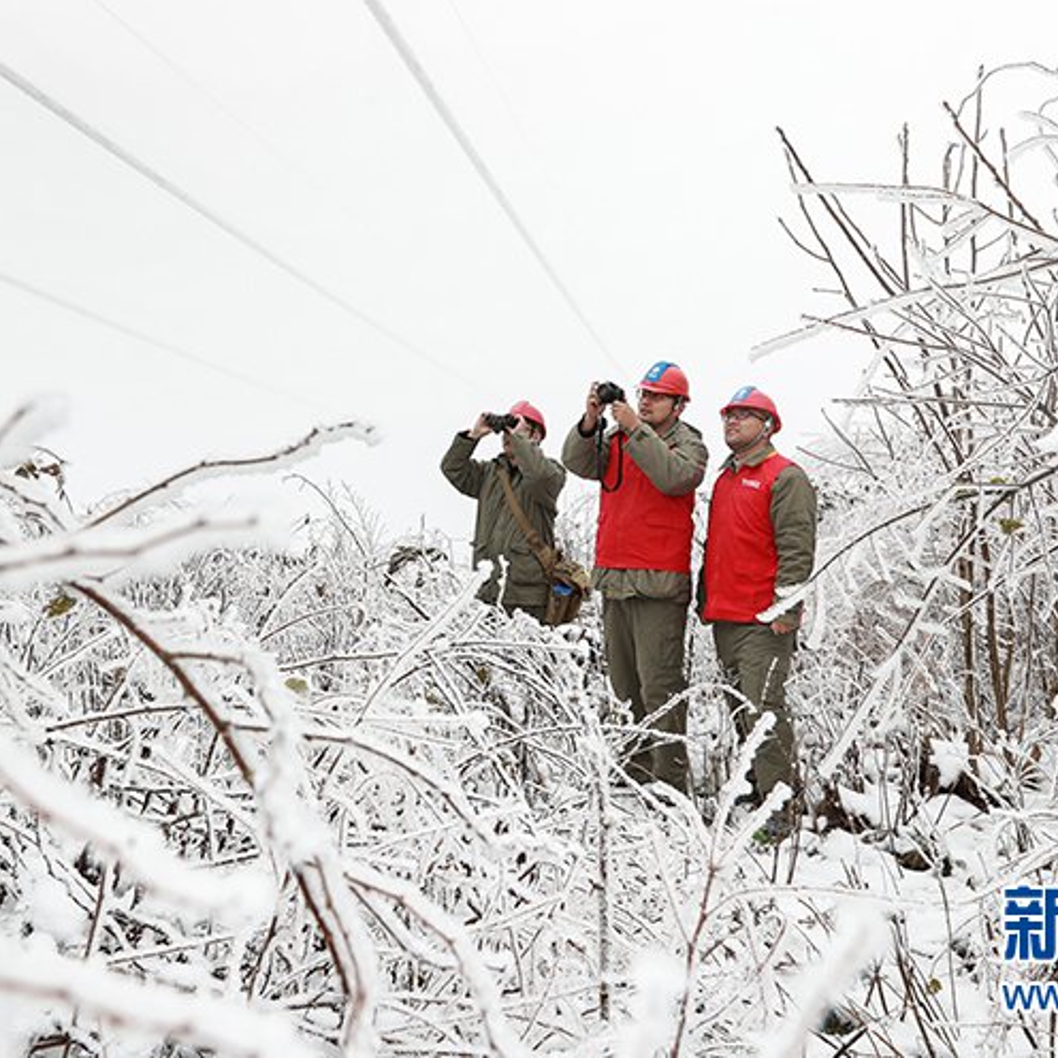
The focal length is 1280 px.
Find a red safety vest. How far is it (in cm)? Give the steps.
Position in the image: (741, 542)
Opposite edges: (732, 619), (751, 466)
Span in pixels = sqrt((751 - 732)**2 + (619 - 466)**2) = 154 px
True span ~ 59.9 cm
Depth = focal length * true span / span in pixels = 1280 * 59.9 / 154 = 497.9 cm
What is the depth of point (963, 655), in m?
4.81
